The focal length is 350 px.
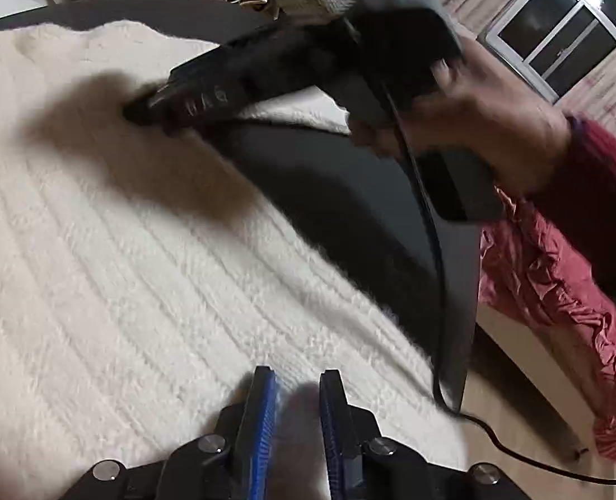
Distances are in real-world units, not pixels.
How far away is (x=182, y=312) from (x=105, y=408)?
1.92 inches

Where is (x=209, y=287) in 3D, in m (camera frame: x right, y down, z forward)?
(-0.041, 0.015, 0.140)

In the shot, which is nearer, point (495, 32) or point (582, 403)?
point (582, 403)

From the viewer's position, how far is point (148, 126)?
0.181m

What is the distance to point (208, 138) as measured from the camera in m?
0.198

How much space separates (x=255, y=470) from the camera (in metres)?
0.067

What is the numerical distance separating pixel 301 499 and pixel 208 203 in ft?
0.458

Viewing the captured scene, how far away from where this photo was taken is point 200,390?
11.3cm

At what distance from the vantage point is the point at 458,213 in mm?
161

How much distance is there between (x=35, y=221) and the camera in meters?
0.114

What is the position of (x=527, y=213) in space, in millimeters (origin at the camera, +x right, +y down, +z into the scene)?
(555, -106, 747)

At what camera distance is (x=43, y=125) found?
143 mm

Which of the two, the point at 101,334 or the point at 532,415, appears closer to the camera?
the point at 101,334

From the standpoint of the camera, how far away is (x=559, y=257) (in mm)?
759

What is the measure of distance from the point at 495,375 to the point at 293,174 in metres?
1.420

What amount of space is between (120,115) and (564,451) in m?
2.101

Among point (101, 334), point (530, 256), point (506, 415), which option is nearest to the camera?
point (101, 334)

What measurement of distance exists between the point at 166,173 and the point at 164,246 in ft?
0.158

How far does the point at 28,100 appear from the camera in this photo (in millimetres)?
147

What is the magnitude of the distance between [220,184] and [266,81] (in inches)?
3.15

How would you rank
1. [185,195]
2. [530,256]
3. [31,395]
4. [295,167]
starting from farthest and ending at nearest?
1. [530,256]
2. [295,167]
3. [185,195]
4. [31,395]

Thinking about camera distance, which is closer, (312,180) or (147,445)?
(147,445)

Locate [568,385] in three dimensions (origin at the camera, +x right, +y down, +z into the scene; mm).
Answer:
(976, 467, 935)
